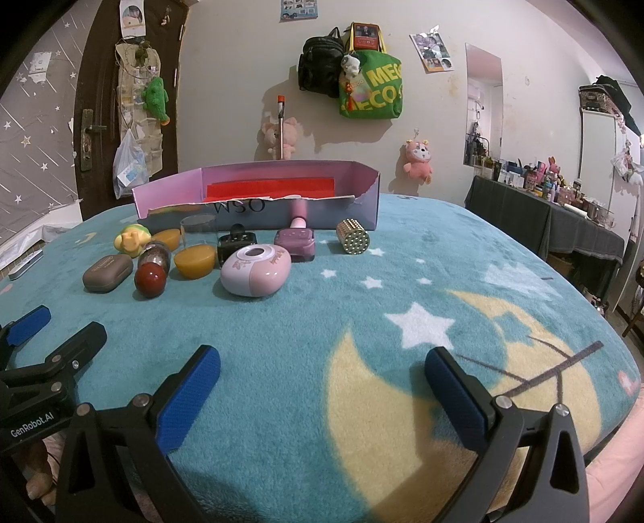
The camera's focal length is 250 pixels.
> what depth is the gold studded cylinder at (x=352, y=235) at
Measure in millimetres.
The range from the camera to the gold studded cylinder at (x=352, y=235) is 214mm.
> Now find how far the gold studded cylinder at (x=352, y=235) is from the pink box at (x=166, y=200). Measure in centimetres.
The direct distance between the pink box at (x=166, y=200) and the gold studded cylinder at (x=352, y=235) works out to 30.7cm.
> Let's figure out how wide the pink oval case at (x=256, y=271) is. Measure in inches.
The breadth of the pink oval case at (x=256, y=271) is about 1.8in.
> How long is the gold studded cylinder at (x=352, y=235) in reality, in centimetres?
The actual length of the gold studded cylinder at (x=352, y=235) is close to 3.5cm.
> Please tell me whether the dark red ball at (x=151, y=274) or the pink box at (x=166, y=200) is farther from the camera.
Looking at the dark red ball at (x=151, y=274) and the pink box at (x=166, y=200), the one further back is the pink box.
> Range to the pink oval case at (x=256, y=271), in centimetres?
The distance between the lens and the pink oval case at (x=256, y=271) is 14.9cm.
